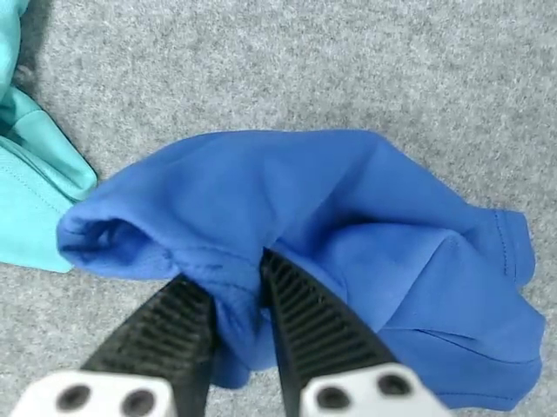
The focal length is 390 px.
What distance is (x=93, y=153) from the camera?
0.244 m

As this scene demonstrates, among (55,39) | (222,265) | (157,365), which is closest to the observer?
(157,365)

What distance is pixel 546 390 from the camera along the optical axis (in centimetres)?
27.0

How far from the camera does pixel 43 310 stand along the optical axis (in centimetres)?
25.6

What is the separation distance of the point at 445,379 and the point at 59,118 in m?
0.274

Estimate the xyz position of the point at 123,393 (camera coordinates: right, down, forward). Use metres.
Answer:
(-0.028, 0.035, 0.073)

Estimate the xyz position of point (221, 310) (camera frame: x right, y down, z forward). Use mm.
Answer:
(-15, 30, 111)

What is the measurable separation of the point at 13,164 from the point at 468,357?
28.4 centimetres

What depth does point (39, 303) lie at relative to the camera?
0.839 feet

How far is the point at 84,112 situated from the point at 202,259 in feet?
0.577

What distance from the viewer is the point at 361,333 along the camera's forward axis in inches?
3.67

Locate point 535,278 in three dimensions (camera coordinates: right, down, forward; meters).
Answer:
(0.172, 0.050, 0.260)

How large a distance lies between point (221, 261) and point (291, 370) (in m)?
0.039

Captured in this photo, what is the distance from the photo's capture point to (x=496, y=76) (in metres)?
0.247

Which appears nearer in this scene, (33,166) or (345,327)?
(345,327)

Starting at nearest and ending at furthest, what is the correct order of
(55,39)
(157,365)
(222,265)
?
(157,365), (222,265), (55,39)

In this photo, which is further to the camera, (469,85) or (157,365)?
(469,85)

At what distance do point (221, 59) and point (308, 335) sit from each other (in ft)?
0.634

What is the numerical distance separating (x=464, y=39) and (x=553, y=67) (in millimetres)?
61

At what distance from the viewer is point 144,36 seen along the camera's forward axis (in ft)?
0.780

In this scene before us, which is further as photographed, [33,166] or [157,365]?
[33,166]

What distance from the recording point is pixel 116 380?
0.251ft

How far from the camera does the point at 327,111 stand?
0.246 meters
